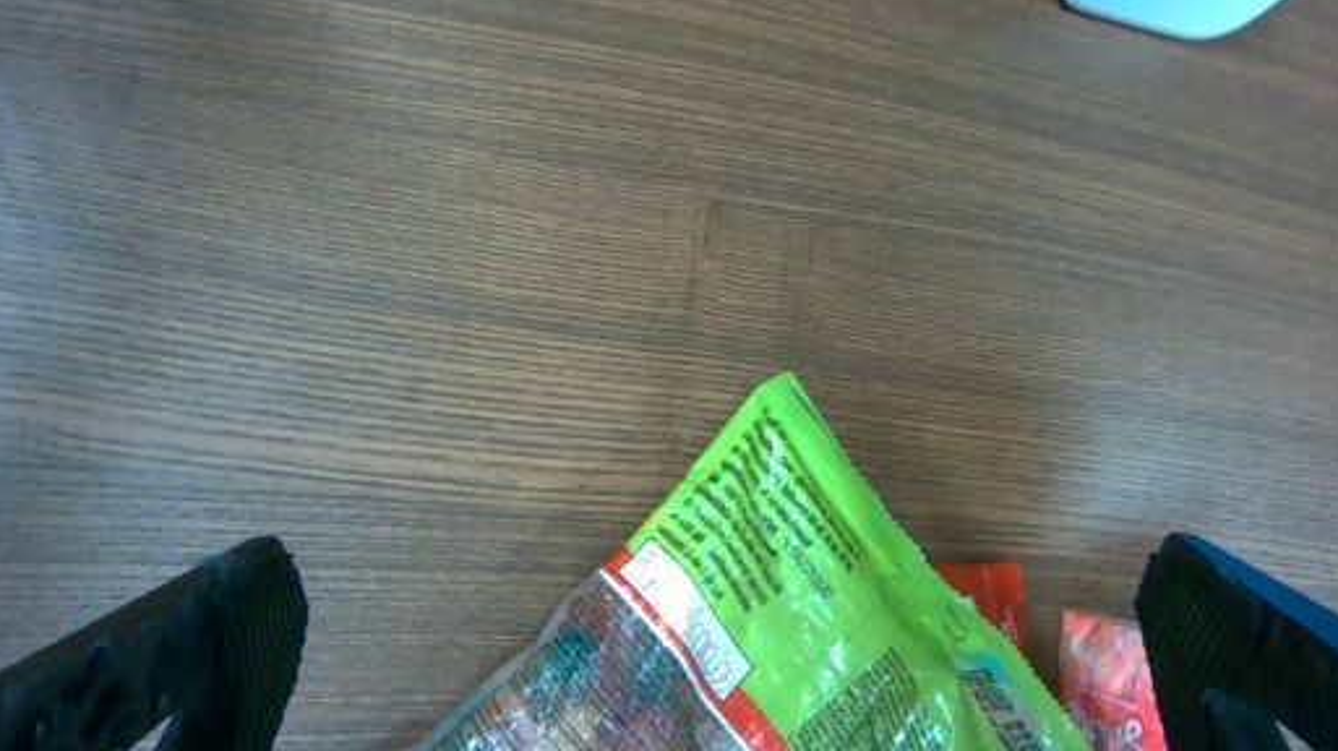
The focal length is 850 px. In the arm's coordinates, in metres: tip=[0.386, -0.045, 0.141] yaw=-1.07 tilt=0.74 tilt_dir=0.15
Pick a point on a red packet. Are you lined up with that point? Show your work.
Red packet: pixel (989, 582)
Where the gripper would land if lowered vertically: (558, 524)
Offset right in the picture ~ 0.138 m
Offset up in the picture ~ -0.019 m
Picture right, in the arm's axes = (cos(yaw), sin(yaw)) = (cos(-1.07), sin(-1.07)) = (0.480, -0.877)
Picture up, in the arm's axes = (-sin(yaw), cos(yaw)) = (0.877, 0.480)
Move = offset right * picture right + offset up * picture up = 0.138 * (0.480, -0.877) + (-0.019) * (0.877, 0.480) = (0.050, -0.130) m
New position = tip + move = (0.386, -0.045) + (0.050, -0.130) = (0.436, -0.175) m
Distance to move = sqrt(0.050**2 + (-0.130)**2) = 0.139 m
Lined up (within 0.02 m)? 0.139 >= 0.02, so no
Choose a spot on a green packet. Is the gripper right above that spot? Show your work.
Green packet: pixel (768, 632)
Where the gripper would land if lowered vertically: (558, 524)
Offset right in the picture ~ 0.054 m
Offset up in the picture ~ -0.028 m
Picture right, in the arm's axes = (cos(yaw), sin(yaw)) = (cos(-1.07), sin(-1.07)) = (0.480, -0.877)
Picture up, in the arm's axes = (-sin(yaw), cos(yaw)) = (0.877, 0.480)
Move = offset right * picture right + offset up * picture up = 0.054 * (0.480, -0.877) + (-0.028) * (0.877, 0.480) = (0.001, -0.061) m
New position = tip + move = (0.386, -0.045) + (0.001, -0.061) = (0.387, -0.106) m
Distance to move = sqrt(0.001**2 + (-0.061)**2) = 0.061 m
Lined up (within 0.02 m)? 0.061 >= 0.02, so no
